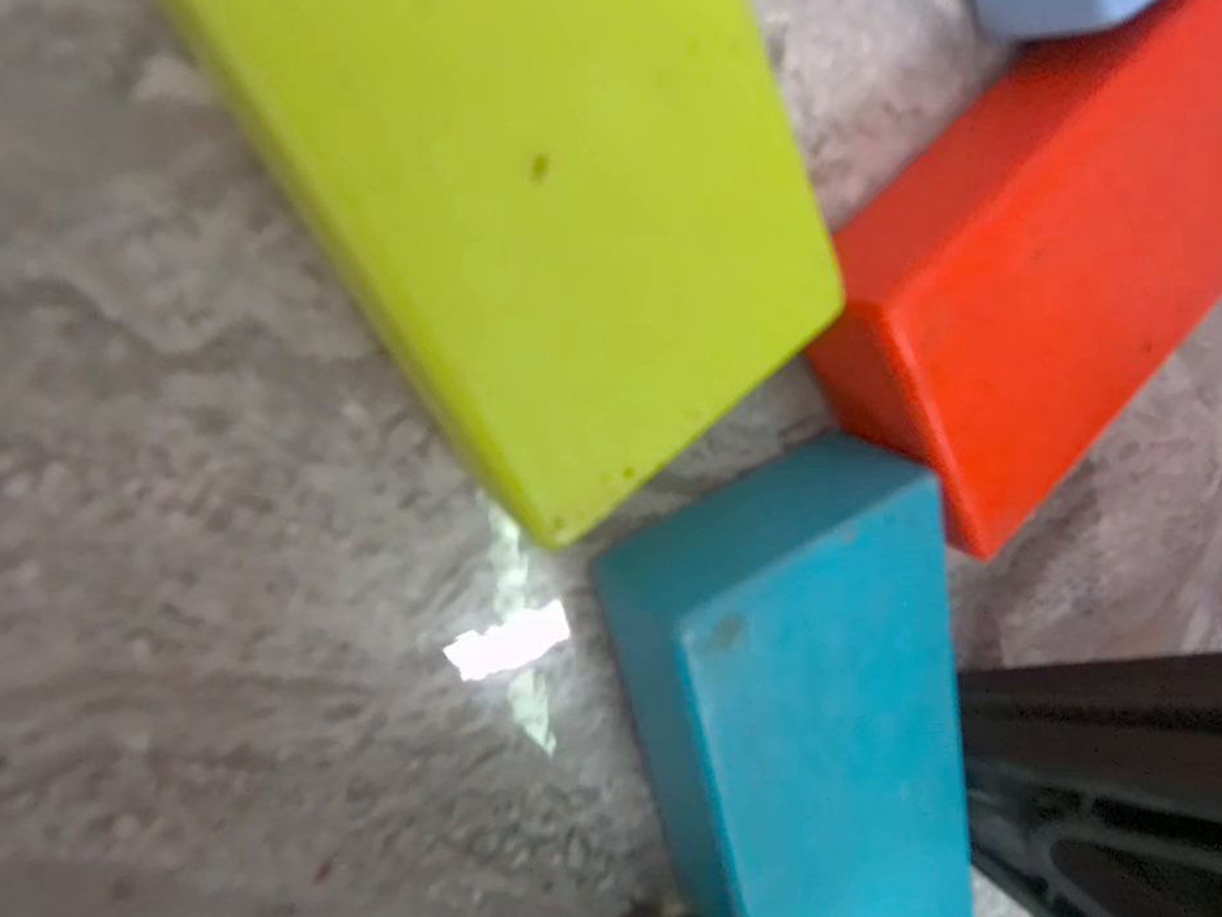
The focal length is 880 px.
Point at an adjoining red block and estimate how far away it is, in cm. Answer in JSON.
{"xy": [1059, 238], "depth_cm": 7.8}
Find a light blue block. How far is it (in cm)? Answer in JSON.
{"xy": [781, 597], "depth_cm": 7.2}
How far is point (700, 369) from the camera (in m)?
0.06
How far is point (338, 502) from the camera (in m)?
0.07
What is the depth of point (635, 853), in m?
0.09
